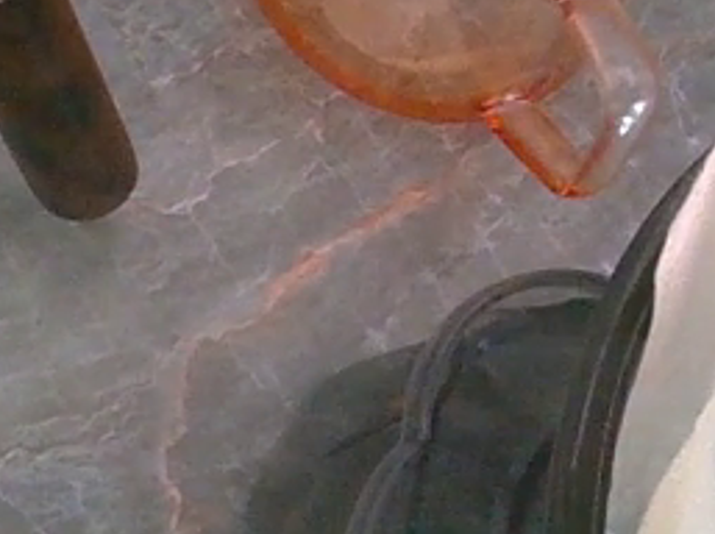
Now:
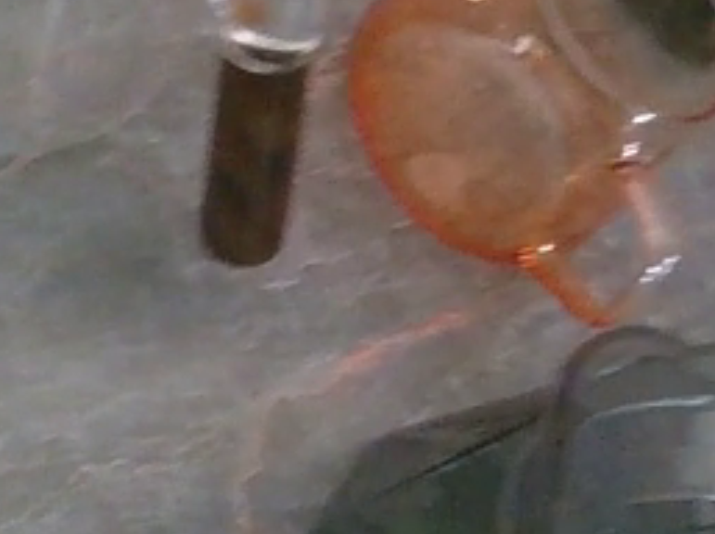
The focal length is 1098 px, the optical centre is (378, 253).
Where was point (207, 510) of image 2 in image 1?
[126, 490]
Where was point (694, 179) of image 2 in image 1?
out of view
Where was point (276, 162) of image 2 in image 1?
[60, 103]
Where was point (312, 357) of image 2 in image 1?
[238, 283]
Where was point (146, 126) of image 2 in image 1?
out of view
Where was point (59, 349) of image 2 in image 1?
out of view
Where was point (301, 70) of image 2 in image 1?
out of view
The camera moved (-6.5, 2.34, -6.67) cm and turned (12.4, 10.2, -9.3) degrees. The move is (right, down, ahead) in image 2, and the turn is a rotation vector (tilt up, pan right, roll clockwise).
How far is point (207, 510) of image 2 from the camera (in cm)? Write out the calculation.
In image 1: (126, 490)
Lens distortion: small
With the camera's turn undone = (126, 490) rotated by (-12.4, -10.2, 9.3) degrees = (-181, 711)
Parallax in x = -181 - 207 = -388 px
Pixels from centre = -181 - 378 = -559 px
Depth = (focal length * move right - pixels from centre * move ahead) / parallax = (1098 * (-6.5) - (-559) * (-6.67)) / (-388) = (-7137 - 3728.53) / (-388) = -10865.53 / (-388) = 28.0 cm
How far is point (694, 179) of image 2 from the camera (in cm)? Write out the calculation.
In image 1: out of view, so can't triangulate
Depth: about 42.3 cm
